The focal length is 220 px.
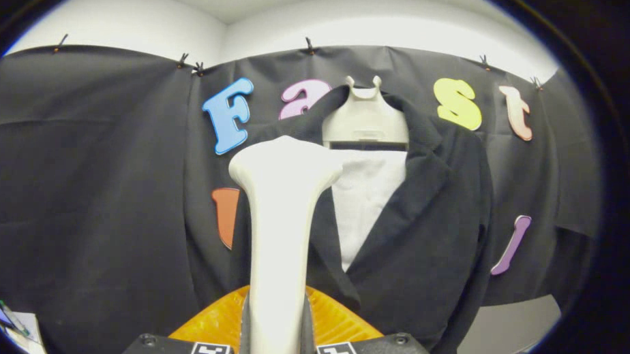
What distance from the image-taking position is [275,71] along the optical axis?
0.875 m

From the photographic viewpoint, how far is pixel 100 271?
1.247ft

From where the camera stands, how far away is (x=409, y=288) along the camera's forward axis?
249 mm

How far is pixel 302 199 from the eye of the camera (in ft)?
0.458

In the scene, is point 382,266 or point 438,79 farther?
point 438,79

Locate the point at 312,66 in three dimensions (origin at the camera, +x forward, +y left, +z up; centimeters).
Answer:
(84.6, -1.2, 55.8)

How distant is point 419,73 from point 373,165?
705 millimetres

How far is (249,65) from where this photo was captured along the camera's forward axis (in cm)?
89.6

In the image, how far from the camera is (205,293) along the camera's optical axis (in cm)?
72.6

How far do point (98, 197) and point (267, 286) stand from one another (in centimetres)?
75.0

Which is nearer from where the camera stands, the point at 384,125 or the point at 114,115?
the point at 384,125

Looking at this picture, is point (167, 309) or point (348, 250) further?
point (167, 309)

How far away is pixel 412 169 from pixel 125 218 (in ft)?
2.719

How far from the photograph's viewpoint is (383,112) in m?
0.329

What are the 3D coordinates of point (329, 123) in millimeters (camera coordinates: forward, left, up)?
(351, -26, 101)

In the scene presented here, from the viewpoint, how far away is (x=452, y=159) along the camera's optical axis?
0.270m

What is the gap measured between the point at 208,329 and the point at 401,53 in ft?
3.471

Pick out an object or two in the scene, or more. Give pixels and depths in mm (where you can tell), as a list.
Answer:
- white hanger form [365, 121]
- white garment steamer [280, 224]: 125 mm
- black jacket [423, 224]: 262 mm
